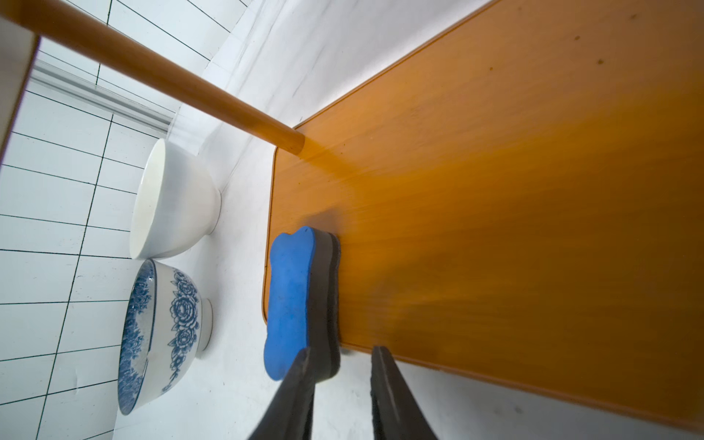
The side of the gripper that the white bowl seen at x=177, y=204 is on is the left.
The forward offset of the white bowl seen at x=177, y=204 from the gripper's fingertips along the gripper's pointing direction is 6.0in.
